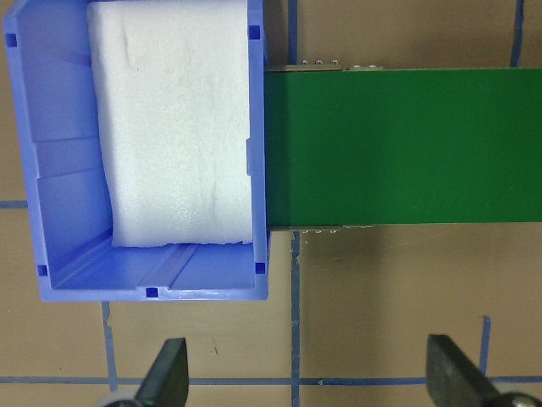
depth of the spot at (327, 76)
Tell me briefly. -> About 36.9 centimetres.
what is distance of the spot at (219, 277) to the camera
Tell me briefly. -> 36.6 centimetres, roughly.
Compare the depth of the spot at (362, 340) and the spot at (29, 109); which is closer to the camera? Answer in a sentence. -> The spot at (29, 109) is closer.
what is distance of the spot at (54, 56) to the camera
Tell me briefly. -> Maybe 35.2 centimetres.
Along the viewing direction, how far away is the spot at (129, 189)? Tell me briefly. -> Somewhere near 43.0 centimetres.
